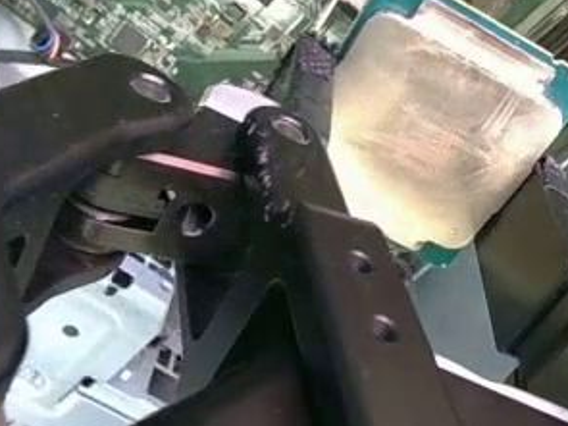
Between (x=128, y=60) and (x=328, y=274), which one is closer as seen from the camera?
(x=328, y=274)

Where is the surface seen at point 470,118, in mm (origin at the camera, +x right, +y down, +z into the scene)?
(34, -17, 137)

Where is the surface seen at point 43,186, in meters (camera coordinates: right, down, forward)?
(-0.025, -0.003, 0.084)

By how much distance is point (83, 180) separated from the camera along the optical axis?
0.331 ft

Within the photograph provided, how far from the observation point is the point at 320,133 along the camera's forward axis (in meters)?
0.123

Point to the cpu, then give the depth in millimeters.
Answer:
(441, 124), 138 millimeters

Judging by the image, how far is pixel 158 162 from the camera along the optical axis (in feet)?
0.336

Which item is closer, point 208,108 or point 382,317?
point 382,317

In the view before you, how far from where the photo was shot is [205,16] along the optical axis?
11.76 inches

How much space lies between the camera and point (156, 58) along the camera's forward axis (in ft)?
1.027

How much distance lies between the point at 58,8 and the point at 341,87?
7.94 inches

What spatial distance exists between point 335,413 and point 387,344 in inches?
0.40

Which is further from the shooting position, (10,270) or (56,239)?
(56,239)

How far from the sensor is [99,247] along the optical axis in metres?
0.103

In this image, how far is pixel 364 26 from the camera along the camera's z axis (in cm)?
13.0

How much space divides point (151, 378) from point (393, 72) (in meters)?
0.229

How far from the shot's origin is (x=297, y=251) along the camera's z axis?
0.086 meters

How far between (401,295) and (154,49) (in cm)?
24.7
